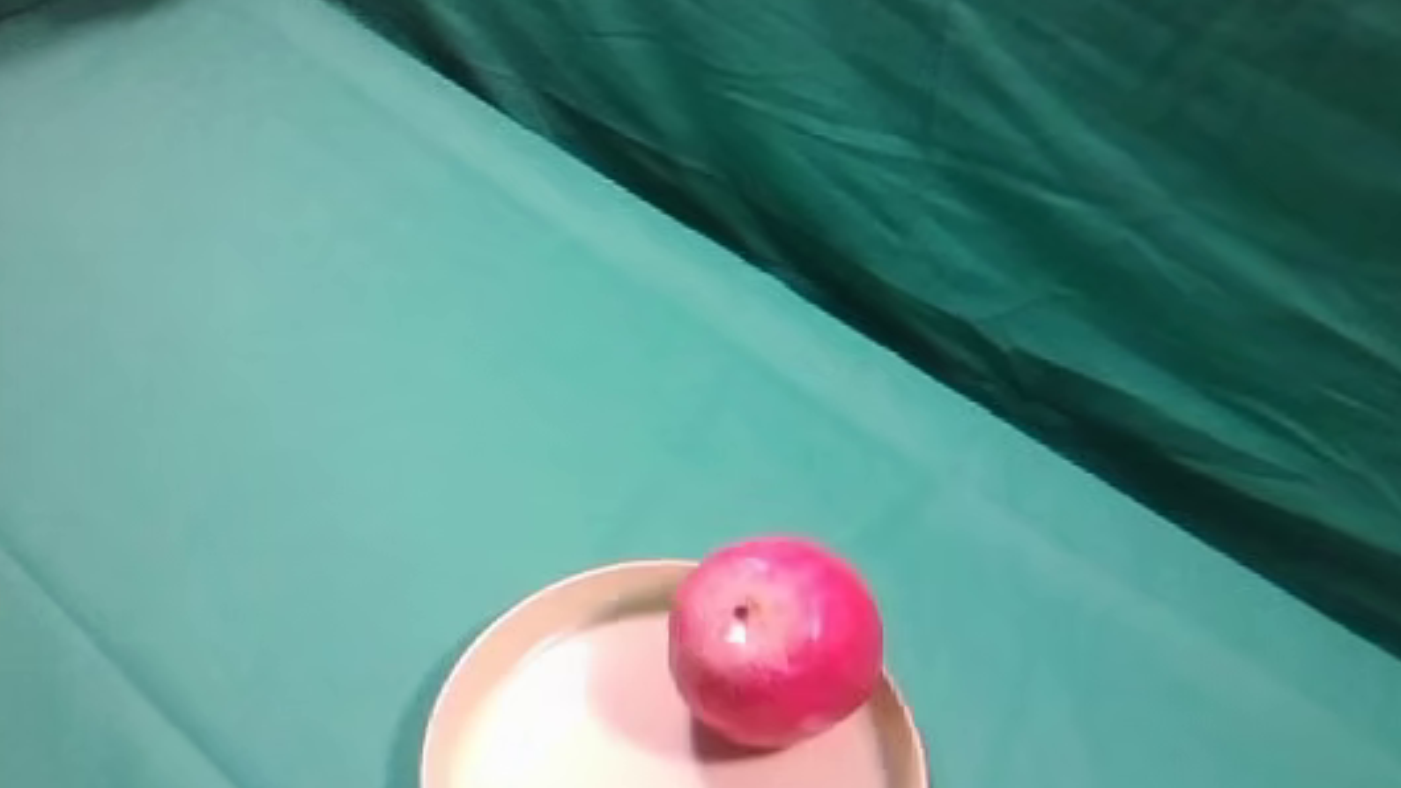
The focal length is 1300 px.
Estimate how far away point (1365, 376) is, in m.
0.47
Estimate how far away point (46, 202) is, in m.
0.65
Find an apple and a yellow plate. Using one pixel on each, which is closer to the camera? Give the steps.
Apple: pixel (778, 643), depth ≈ 42.2 cm
Yellow plate: pixel (537, 760), depth ≈ 47.2 cm
Comparison: 42.2 < 47.2
Closer to the camera: apple
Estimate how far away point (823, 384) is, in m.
0.59
